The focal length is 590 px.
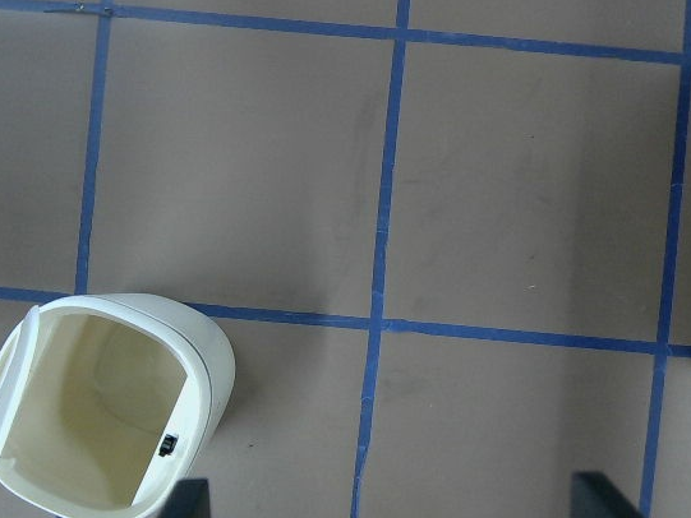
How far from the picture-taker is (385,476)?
0.488m

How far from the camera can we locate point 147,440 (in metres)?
0.476

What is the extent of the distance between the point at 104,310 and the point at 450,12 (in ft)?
1.153

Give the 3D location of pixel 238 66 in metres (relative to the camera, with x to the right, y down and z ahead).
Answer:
(-0.087, -0.156, 0.484)

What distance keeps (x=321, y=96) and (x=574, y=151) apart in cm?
21.2

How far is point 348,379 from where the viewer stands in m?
0.487

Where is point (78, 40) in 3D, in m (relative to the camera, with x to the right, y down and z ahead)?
(-0.217, -0.178, 0.483)

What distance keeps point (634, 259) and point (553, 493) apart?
0.674ft

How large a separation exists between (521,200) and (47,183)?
38.8 centimetres

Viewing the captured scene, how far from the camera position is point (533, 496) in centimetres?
48.8

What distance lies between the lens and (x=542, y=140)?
1.590 ft

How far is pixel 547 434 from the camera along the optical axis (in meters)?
0.487

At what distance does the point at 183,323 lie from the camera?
1.293ft

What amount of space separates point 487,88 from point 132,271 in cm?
32.7

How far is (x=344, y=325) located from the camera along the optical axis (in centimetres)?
48.7

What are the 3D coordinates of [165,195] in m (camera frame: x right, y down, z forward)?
(-0.147, -0.052, 0.485)

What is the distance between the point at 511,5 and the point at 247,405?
0.393 m

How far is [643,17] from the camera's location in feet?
1.585
